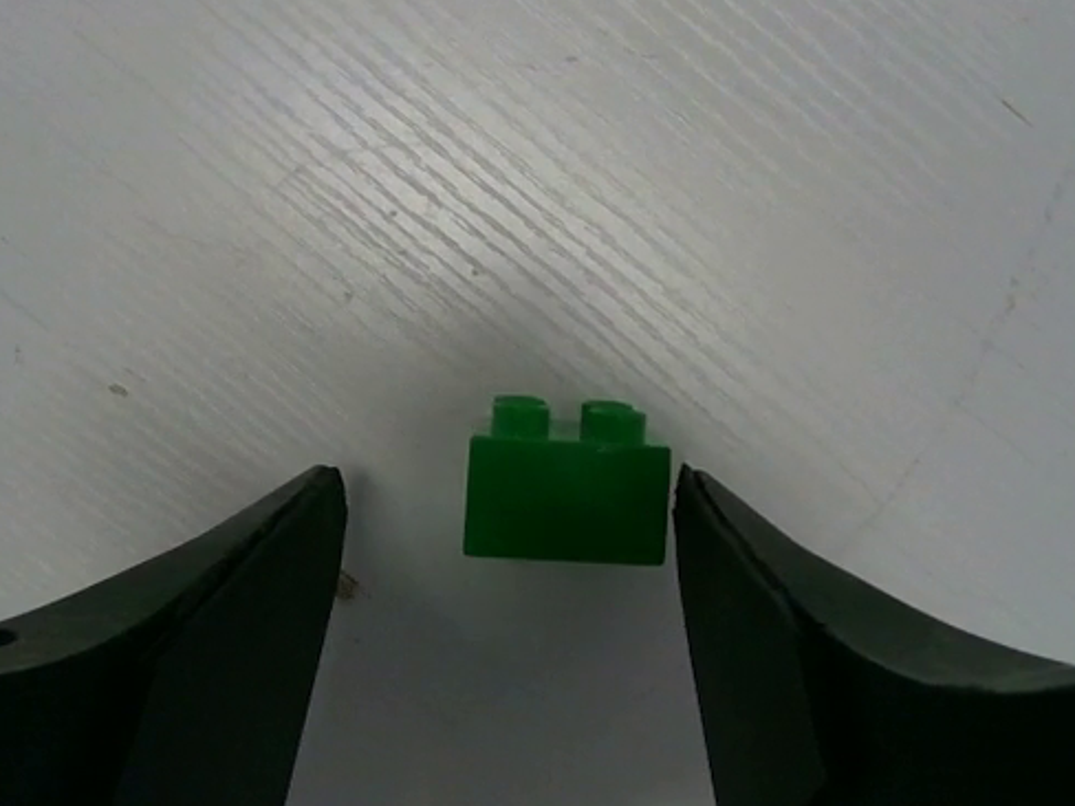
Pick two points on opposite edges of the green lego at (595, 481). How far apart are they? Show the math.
Actual size ≈ 3.1 cm
Edges: (467, 475), (667, 485)
Apparent size = √((667 − 467)² + (485 − 475)²) = 200 px
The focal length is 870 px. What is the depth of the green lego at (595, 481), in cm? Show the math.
Distance from the camera = focal length × actual size ÷ apparent size = 870 × 3.1 ÷ 200 = 13.5 cm
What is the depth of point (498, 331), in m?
0.162
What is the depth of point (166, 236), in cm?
15.8
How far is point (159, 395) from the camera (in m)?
0.160
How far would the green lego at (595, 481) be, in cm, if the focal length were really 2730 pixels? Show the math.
Distance from the camera = focal length × actual size ÷ apparent size = 2730 × 3.1 ÷ 200 = 42.3 cm
